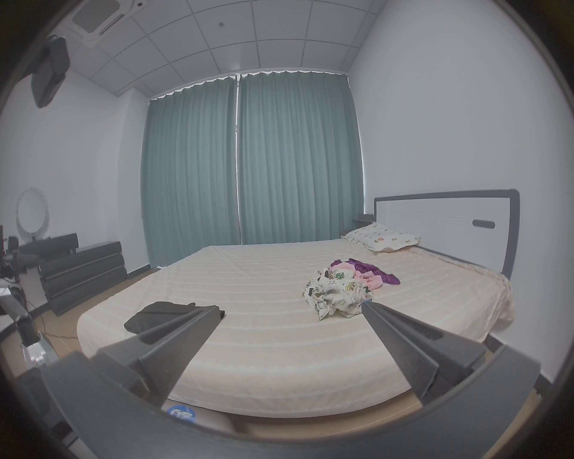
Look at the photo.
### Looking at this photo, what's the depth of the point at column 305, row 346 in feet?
1.2 feet

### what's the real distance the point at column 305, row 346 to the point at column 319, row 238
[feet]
5.7 feet

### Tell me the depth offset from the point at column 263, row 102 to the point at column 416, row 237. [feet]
-2.3 feet

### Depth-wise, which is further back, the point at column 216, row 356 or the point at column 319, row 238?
The point at column 319, row 238

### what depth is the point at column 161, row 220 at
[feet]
6.4 feet

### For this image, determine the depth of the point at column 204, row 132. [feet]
5.8 feet

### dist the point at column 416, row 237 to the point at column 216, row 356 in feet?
4.9 feet

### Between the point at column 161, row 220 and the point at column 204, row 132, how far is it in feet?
4.7 feet

